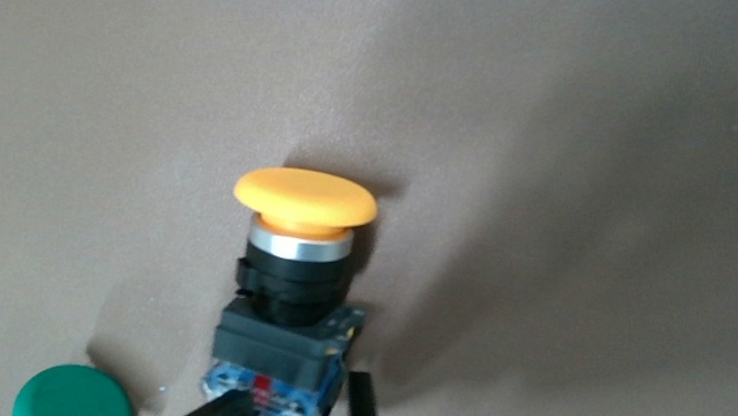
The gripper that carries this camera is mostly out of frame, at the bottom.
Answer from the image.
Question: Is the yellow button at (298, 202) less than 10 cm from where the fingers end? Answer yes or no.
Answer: yes

